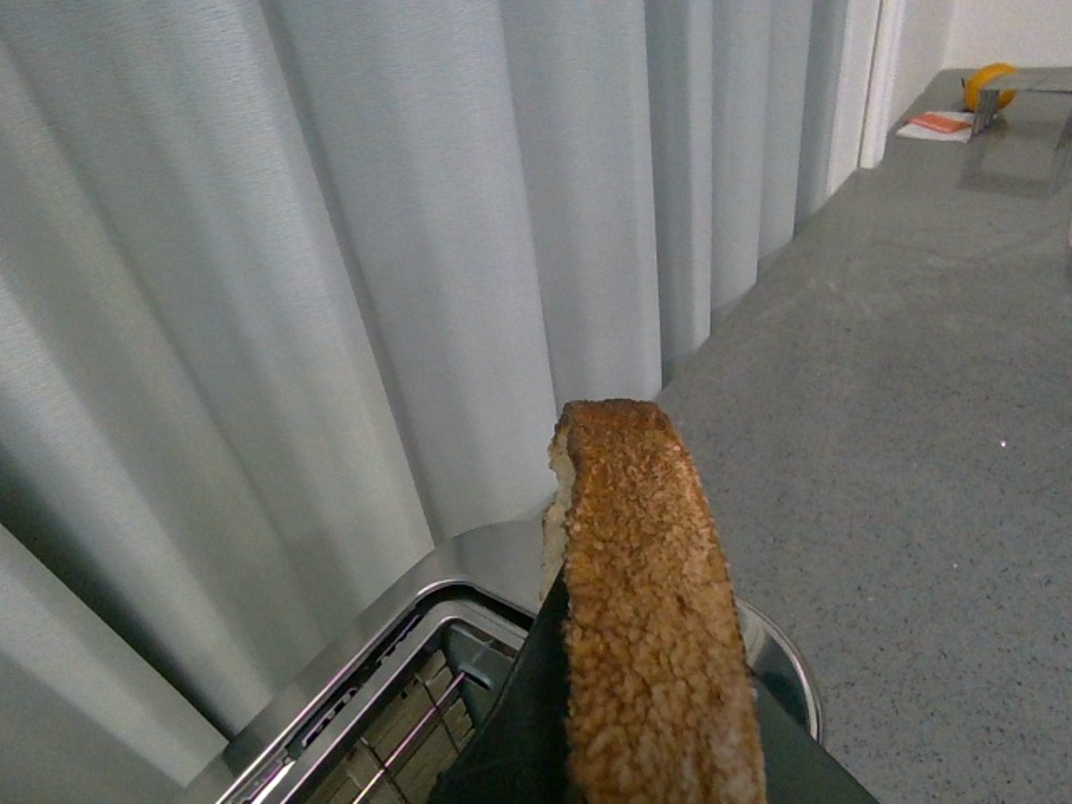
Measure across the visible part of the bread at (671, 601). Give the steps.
Real size: about 1.8 cm
Endpoints: (571, 615), (732, 593)
Apparent size = sqrt((732 - 571)^2 + (615 - 593)^2) = 162 px
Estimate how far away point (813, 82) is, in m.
0.739
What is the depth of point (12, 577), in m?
0.239
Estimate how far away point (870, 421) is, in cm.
54.4
